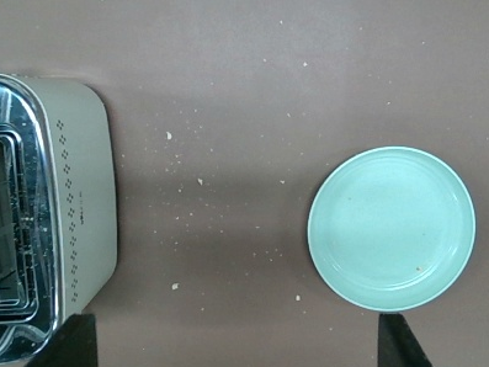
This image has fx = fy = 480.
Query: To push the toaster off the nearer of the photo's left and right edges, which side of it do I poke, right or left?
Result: right
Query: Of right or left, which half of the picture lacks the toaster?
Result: right
